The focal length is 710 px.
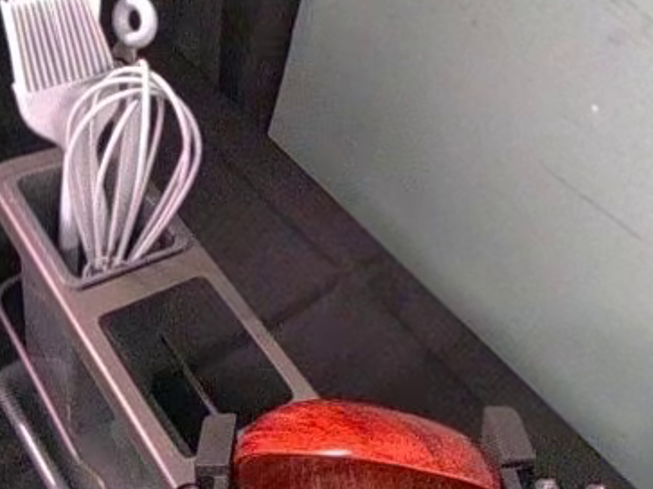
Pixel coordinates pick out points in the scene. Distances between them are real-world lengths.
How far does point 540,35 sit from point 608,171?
15.3 cm

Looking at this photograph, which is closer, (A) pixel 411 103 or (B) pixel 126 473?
(B) pixel 126 473

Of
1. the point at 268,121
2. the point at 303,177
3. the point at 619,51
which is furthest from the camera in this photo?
the point at 268,121

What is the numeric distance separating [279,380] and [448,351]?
25.4 cm

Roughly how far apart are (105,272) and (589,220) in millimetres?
600

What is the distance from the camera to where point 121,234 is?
0.278 meters

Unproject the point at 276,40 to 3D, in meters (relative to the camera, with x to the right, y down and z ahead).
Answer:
(-0.067, -0.274, 0.929)

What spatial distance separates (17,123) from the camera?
53.1 centimetres

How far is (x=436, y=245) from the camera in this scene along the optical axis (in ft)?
3.024

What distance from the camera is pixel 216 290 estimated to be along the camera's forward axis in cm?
27.3

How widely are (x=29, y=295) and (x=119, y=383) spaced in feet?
0.341

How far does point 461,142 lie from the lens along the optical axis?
824 millimetres

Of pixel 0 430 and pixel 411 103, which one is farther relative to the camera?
pixel 411 103

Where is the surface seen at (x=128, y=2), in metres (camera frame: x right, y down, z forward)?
(-0.072, -0.088, 0.249)

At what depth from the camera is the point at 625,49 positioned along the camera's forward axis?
0.643 meters

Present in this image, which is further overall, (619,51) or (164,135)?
(619,51)

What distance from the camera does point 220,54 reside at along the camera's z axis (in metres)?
0.956

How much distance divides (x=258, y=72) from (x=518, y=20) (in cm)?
38.6

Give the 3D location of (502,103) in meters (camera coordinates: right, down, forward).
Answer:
(0.191, -0.154, 0.761)

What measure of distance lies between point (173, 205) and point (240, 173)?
298 millimetres

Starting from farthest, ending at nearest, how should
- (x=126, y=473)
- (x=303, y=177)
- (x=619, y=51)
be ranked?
(x=619, y=51) > (x=303, y=177) > (x=126, y=473)

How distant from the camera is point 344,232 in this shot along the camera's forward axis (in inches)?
21.03

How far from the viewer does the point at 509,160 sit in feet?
2.578
